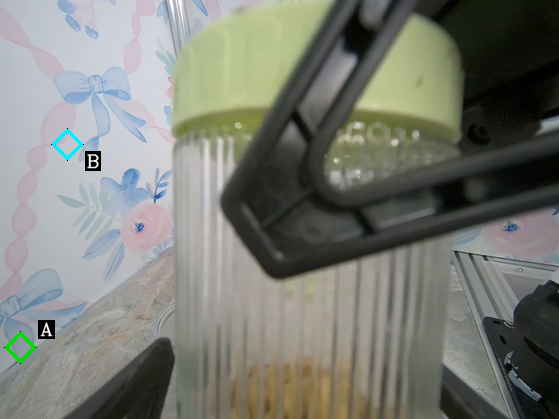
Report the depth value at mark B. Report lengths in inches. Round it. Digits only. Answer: 18
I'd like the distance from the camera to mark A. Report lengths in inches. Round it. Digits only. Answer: 16
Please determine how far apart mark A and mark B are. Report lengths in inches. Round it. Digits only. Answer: 14
